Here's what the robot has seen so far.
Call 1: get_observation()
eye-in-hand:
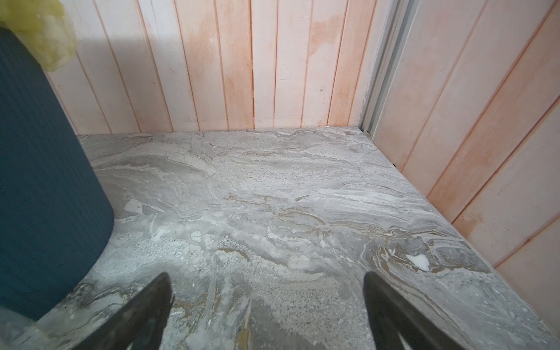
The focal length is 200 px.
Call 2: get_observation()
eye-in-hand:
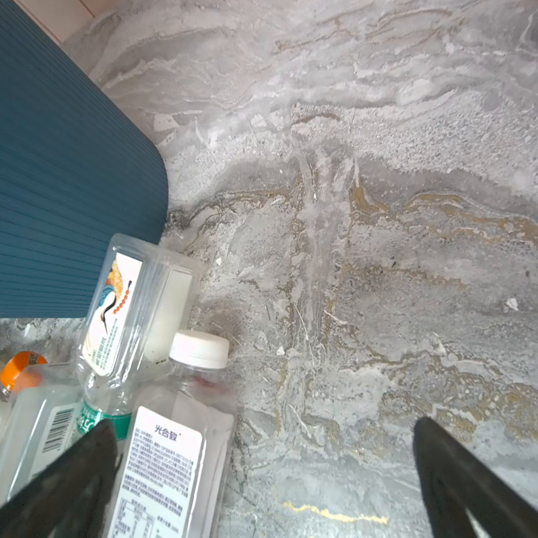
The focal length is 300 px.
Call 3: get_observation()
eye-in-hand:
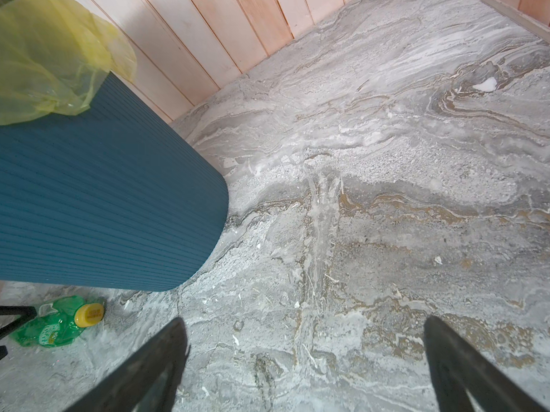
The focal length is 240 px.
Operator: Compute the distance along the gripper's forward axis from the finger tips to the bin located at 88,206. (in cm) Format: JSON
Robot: {"estimate_cm": 11.7}
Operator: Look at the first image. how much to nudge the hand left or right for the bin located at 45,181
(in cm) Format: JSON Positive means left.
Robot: {"left_cm": 17.7}
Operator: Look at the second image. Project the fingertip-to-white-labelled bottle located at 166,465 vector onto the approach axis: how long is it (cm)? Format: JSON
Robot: {"estimate_cm": 5.4}
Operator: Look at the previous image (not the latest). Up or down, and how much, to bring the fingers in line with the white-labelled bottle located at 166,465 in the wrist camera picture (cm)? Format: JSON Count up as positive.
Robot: {"up_cm": -10.3}
